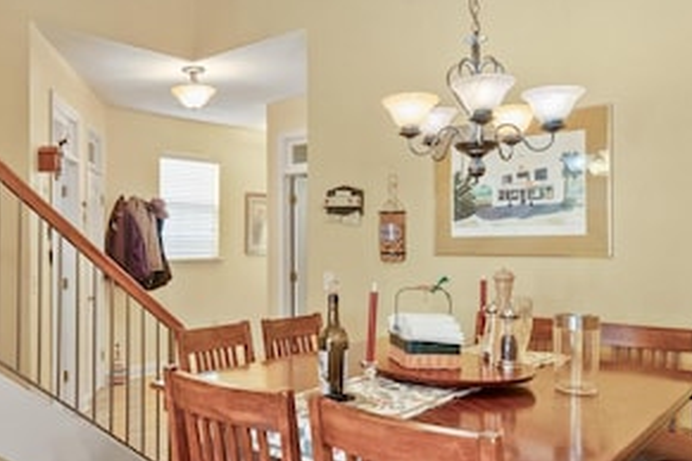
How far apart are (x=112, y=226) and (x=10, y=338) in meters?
1.63

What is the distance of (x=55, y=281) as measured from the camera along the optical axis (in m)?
3.94

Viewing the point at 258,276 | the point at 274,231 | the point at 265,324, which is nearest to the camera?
the point at 265,324

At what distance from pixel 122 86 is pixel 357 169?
7.51 ft

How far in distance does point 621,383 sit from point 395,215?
1554 millimetres

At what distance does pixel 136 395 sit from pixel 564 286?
365 cm

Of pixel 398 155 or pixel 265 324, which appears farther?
pixel 398 155

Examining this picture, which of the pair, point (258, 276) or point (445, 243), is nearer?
point (445, 243)

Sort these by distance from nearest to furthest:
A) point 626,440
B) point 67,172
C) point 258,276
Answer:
point 626,440, point 67,172, point 258,276

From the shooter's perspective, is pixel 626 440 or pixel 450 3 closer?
pixel 626 440

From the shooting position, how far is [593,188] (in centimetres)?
316

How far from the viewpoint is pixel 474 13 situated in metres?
3.40

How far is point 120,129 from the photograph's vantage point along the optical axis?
5.62 m

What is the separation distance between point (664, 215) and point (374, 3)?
1.82m

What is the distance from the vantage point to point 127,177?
565 centimetres

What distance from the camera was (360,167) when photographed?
3.83m

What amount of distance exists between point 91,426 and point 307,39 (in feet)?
8.47

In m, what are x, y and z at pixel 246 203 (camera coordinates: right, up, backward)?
(-1.11, 0.29, -6.93)

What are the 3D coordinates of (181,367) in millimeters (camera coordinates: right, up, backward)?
(-612, -503, -2328)

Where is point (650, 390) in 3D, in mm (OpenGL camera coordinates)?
(908, -501, -2283)

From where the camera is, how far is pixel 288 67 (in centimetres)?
473

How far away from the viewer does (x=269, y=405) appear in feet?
4.65

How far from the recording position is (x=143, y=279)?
16.2 feet
